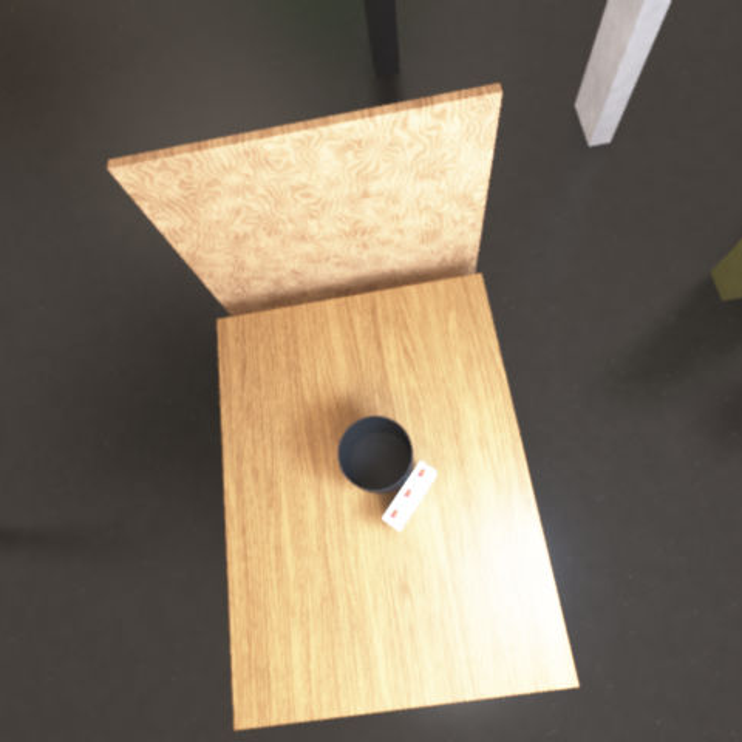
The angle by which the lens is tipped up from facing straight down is 20 degrees.
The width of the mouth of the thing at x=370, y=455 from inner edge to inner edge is 15.2 cm.
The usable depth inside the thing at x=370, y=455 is 11.3 cm.
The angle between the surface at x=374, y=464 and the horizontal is 0 degrees.
